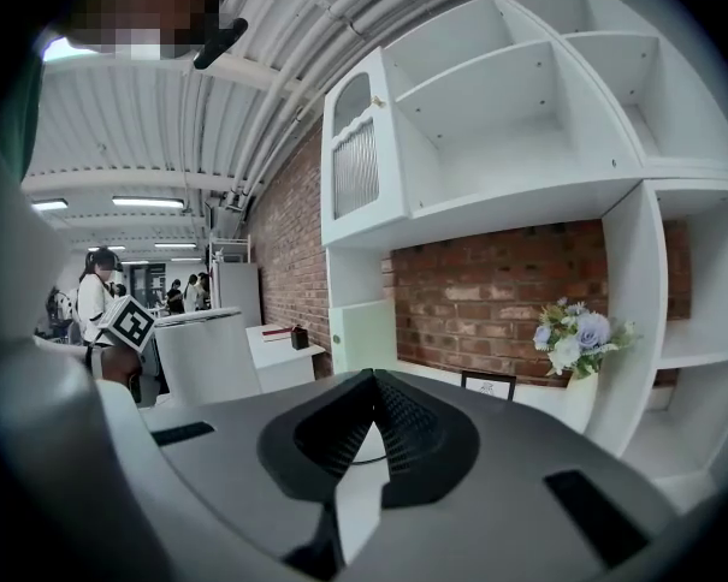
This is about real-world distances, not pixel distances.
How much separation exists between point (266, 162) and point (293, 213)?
0.864m

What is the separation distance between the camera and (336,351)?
1.735ft

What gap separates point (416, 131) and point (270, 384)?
1.315 metres

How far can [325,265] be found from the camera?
3.805 ft

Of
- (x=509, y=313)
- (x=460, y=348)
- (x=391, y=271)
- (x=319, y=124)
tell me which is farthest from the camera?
(x=319, y=124)

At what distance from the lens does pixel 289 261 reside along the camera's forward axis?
160.2 cm

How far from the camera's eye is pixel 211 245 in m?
2.261

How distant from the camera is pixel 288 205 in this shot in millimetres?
1594

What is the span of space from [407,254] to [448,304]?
255 millimetres

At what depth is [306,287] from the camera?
1382mm

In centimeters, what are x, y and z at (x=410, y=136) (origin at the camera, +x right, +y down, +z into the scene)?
(11.4, -38.7, 36.0)

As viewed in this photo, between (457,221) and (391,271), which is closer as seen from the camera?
(457,221)

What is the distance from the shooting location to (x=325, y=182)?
1.696 feet

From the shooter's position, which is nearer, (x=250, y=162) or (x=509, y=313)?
(x=509, y=313)

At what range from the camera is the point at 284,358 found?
102.7cm

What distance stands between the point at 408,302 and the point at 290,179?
1.671m

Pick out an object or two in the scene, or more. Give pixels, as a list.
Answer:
- trash can (203,357)

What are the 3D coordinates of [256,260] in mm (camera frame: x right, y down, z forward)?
(-1662, -459, 2594)
